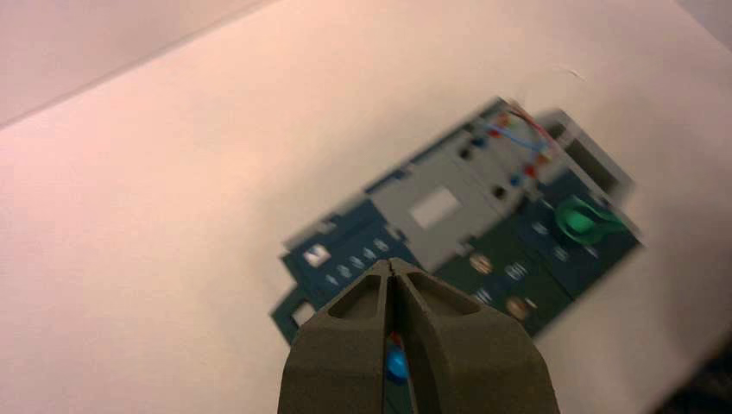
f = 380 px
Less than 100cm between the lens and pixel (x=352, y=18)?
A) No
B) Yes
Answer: B
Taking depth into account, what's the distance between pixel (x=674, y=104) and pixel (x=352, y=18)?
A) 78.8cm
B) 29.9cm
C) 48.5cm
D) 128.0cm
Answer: C
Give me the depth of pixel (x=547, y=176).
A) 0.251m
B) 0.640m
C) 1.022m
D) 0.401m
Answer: D
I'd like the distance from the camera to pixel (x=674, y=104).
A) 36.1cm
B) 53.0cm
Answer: B
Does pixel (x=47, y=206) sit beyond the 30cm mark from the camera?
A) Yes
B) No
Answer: A
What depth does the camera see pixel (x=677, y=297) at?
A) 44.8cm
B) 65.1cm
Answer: A
